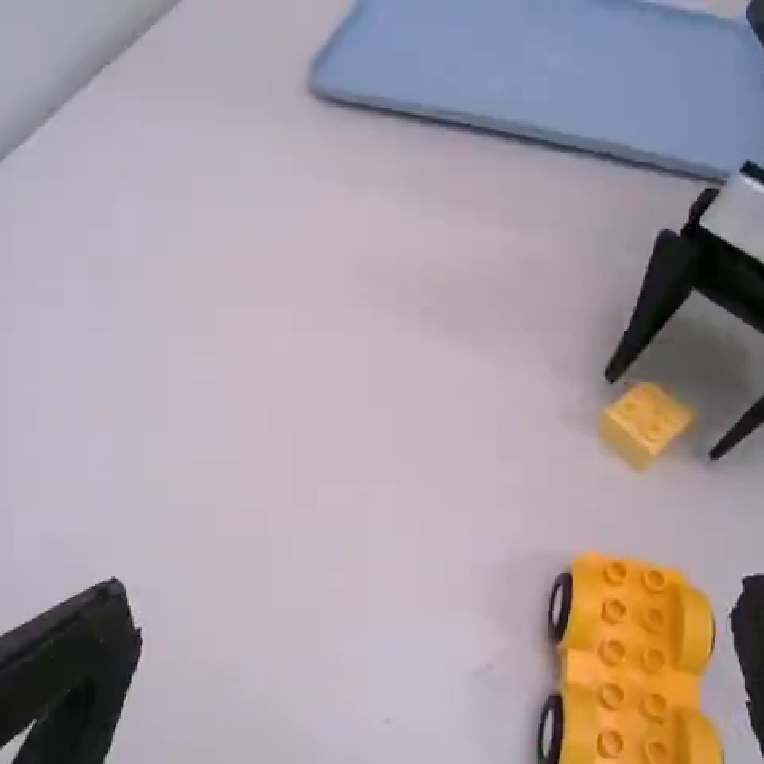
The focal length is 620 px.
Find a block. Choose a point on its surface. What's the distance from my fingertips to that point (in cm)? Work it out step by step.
Where the fingertips would meet: at (437, 613), depth ≈ 9.5 cm
Block: at (645, 420), depth ≈ 30.9 cm
Ahead = object depth - fingertip depth = 30.9 - 9.5 = 21.4 cm
Right of the fingertips ≈ 10.5 cm
Down from the fingertips ≈ -1.8 cm
Total distance = √(ahead² + right² + down²) = √(21.4² + 10.5² + (-1.8)²) = 23.9 cm
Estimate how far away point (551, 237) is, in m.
0.415
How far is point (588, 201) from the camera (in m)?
0.442
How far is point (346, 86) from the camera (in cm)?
48.1
